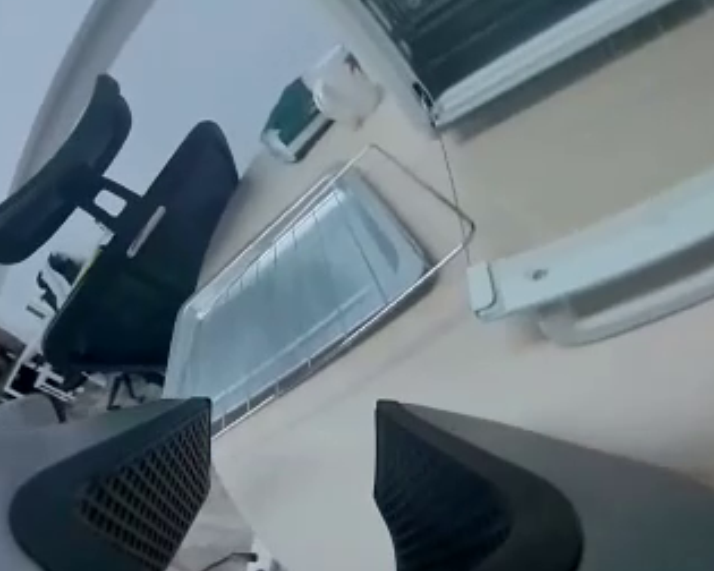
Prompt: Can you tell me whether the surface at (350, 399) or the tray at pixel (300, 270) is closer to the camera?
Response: Should be the surface at (350, 399).

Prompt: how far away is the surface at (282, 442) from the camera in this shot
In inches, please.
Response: About 9.9 in.

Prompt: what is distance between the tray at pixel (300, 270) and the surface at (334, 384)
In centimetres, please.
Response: I get 13.6 cm.

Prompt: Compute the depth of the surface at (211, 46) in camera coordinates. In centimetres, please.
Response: Maybe 106.7 cm.

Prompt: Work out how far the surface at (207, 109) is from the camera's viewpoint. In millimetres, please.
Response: I'd say 1278 mm.

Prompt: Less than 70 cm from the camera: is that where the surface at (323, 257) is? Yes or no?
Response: Yes.

